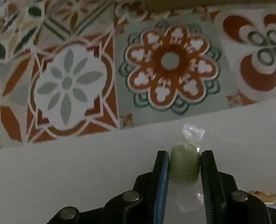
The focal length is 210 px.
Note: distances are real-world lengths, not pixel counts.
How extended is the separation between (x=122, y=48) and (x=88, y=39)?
0.040m

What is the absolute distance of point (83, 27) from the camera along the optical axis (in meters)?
0.198

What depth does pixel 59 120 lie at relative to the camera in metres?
0.166

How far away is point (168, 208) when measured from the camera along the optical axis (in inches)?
5.02

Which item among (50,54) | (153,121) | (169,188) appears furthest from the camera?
(50,54)

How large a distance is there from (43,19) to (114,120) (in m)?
0.167

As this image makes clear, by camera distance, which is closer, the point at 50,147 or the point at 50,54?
the point at 50,147

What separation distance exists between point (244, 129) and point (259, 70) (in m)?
0.053

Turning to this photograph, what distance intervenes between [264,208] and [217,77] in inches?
4.37

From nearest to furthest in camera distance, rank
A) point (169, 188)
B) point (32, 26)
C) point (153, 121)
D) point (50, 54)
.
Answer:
point (169, 188), point (153, 121), point (50, 54), point (32, 26)

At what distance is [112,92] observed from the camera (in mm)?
164

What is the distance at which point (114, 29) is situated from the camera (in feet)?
0.617

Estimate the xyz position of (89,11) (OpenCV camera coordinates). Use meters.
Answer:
(-0.057, -0.106, 0.205)

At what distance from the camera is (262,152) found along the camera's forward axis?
12.5cm

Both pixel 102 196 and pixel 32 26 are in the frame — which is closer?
pixel 102 196

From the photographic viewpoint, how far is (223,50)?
158mm

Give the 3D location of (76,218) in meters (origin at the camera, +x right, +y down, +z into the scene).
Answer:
(-0.027, 0.042, 0.073)

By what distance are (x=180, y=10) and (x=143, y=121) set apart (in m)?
0.113

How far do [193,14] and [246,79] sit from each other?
8.2cm

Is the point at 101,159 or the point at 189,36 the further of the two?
the point at 189,36

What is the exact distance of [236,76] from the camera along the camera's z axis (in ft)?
0.485

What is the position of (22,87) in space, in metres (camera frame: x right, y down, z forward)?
(-0.119, -0.023, 0.189)

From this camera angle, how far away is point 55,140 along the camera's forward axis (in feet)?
0.528
